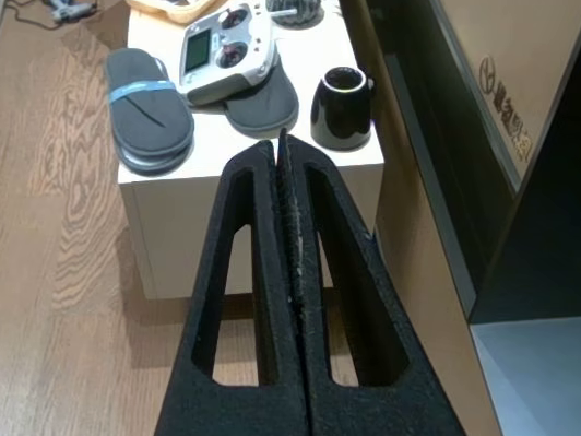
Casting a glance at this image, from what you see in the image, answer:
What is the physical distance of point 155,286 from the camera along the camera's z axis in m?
1.147

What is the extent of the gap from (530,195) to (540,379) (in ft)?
0.748

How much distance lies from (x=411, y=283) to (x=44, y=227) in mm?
759

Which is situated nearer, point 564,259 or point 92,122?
point 564,259

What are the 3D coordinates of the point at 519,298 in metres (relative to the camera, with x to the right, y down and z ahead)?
(0.257, 0.091, 0.832)

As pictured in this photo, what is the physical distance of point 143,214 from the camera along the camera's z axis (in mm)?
1006

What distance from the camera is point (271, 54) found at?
3.360 feet

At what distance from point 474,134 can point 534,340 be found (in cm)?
24.6

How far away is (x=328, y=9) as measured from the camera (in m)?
1.226

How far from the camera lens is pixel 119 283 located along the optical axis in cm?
132.2

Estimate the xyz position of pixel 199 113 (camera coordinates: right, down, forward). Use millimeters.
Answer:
(-141, -159, 1033)

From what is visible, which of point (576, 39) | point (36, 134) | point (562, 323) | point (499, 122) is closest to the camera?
point (576, 39)

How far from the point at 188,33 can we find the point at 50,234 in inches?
21.62

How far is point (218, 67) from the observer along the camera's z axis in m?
1.018

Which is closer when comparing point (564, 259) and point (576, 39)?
point (576, 39)

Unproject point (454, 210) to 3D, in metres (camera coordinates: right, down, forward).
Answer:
(0.207, -0.012, 0.927)

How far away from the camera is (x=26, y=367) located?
1.199m

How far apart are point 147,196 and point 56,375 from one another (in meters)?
0.427

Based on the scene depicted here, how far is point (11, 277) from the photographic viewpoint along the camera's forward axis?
131.9cm

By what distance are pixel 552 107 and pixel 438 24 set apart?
11.79 inches

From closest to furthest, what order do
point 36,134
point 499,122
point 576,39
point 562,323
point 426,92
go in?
point 576,39 < point 499,122 < point 562,323 < point 426,92 < point 36,134

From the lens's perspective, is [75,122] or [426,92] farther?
[75,122]

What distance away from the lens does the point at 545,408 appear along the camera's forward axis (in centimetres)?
78.4
